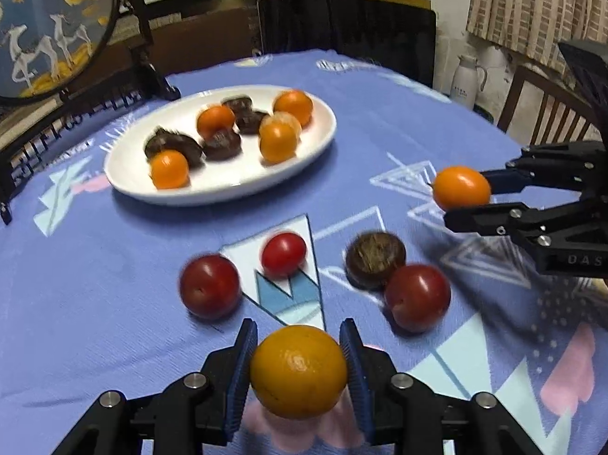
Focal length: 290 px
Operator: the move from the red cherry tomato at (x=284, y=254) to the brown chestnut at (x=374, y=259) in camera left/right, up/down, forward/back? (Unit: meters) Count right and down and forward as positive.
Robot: +0.057, +0.003, -0.006
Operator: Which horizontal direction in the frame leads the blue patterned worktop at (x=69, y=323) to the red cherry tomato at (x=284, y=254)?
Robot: right
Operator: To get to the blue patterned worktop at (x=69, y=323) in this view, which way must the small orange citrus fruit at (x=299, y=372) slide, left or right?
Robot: left
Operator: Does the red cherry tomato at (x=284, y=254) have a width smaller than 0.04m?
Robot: Yes.
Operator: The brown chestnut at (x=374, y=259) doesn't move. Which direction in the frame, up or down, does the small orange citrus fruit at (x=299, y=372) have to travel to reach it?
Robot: up
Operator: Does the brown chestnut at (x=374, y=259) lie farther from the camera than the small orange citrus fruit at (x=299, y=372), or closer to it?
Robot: farther
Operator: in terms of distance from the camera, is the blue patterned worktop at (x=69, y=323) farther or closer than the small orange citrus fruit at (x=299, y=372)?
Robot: farther
